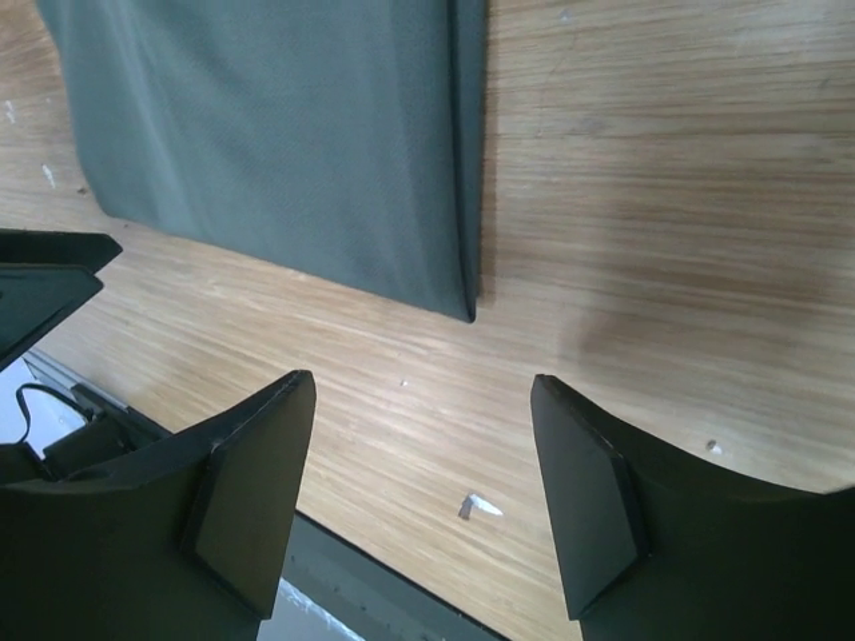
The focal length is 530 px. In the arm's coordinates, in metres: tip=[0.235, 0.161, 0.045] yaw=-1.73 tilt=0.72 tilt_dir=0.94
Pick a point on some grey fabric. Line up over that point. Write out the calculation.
Grey fabric: pixel (301, 134)
Spot straight below the gripper: (484, 331)
Offset right in the picture ≈ -0.064 m
Offset up in the picture ≈ 0.057 m
Picture right, in the arm's axes = (cos(yaw), sin(yaw)) = (cos(-1.73), sin(-1.73)) = (-0.159, -0.987)
Picture up, in the arm's axes = (-sin(yaw), cos(yaw)) = (0.987, -0.159)
Move = offset right × picture right + offset up × picture up = -0.064 × (-0.159, -0.987) + 0.057 × (0.987, -0.159) = (0.066, 0.054) m
Target = tip + move = (0.235, 0.161) + (0.066, 0.054) = (0.301, 0.215) m
Distance to move = √(0.066² + 0.054²) = 0.085 m
Lined up before moving (within 0.02 m)? 0.085 ≥ 0.02, so no
